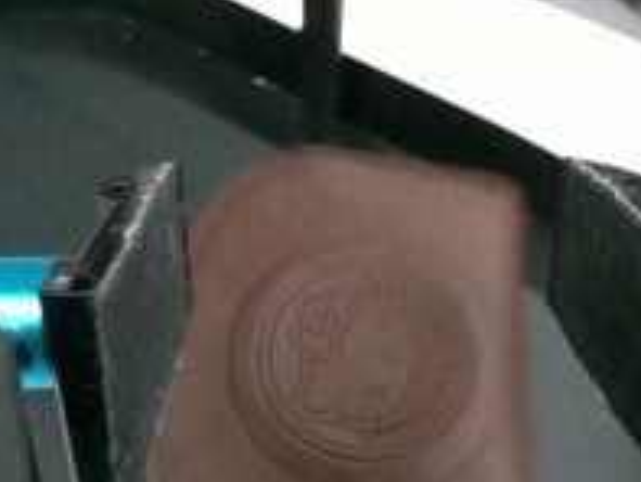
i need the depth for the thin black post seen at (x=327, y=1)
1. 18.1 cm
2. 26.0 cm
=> 1
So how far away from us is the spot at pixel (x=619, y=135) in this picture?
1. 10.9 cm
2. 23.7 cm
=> 2
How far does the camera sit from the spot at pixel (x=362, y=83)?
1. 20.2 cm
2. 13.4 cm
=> 1
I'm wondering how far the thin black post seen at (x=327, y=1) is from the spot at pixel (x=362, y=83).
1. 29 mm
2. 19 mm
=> 1
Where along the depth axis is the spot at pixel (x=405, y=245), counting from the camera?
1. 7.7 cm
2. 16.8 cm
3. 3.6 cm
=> 2
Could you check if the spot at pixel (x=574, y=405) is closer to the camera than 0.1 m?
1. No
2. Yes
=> 1
